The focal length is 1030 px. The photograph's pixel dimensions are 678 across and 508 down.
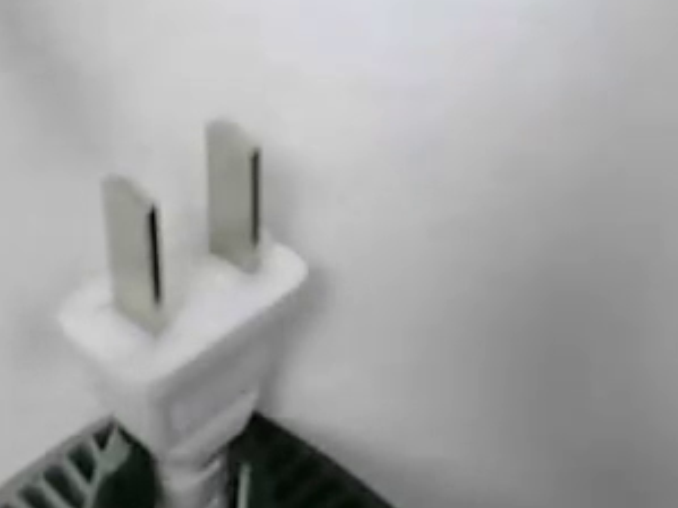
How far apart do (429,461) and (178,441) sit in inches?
1.35

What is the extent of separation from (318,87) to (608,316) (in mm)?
45

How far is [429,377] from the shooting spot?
12.5 centimetres

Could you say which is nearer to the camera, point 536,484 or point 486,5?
point 486,5

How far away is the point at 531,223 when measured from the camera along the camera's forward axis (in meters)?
0.115

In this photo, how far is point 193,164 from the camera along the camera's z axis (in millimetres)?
106

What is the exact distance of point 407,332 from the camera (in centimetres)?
12.1

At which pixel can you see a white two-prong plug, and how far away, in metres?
[180, 323], 0.109 metres

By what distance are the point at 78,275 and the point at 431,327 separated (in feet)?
0.135

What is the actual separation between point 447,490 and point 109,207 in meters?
0.059

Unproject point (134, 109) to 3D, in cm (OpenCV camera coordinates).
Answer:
(-2.0, -1.5, 10.2)

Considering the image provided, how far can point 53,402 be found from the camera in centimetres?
12.1

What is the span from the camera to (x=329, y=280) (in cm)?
11.6

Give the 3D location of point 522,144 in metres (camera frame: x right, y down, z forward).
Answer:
(0.019, -0.011, 0.109)

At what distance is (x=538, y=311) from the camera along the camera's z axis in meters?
0.122

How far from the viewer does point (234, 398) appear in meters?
0.117
